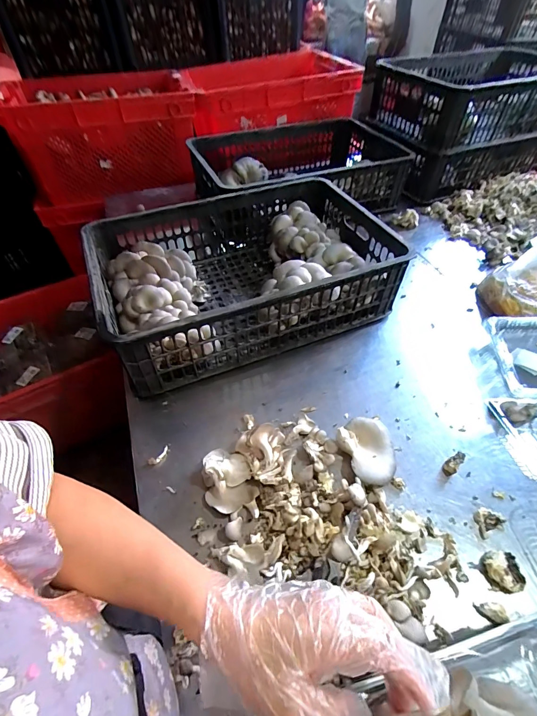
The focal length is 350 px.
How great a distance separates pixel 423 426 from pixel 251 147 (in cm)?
108.4

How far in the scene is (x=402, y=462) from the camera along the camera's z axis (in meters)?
0.559

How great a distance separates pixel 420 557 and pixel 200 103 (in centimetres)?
141.0

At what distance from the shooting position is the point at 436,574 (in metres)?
0.451

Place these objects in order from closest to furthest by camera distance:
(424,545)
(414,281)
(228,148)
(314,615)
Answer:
1. (314,615)
2. (424,545)
3. (414,281)
4. (228,148)

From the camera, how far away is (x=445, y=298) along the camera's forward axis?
0.825 meters

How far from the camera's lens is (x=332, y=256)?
0.746 m

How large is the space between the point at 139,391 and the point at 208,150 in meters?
0.907

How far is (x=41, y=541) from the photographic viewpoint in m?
0.230

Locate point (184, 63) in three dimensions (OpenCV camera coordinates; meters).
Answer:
(-0.383, -1.346, 1.586)

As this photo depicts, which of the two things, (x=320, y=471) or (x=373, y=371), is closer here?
(x=320, y=471)

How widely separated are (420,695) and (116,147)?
66.65 inches

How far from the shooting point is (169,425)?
616mm

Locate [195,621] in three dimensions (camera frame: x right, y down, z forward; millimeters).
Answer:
(-52, 189, 249)

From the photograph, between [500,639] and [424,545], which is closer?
[500,639]

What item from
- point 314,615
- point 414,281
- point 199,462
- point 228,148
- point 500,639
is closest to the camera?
point 314,615

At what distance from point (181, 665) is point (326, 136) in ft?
4.457

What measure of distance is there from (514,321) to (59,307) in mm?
1333

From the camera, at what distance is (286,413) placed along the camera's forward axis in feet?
2.073

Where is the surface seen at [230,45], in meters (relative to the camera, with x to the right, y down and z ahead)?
(-0.128, -1.050, 1.166)

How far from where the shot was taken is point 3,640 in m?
0.169

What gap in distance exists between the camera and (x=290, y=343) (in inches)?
28.52

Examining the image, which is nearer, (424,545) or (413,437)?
(424,545)
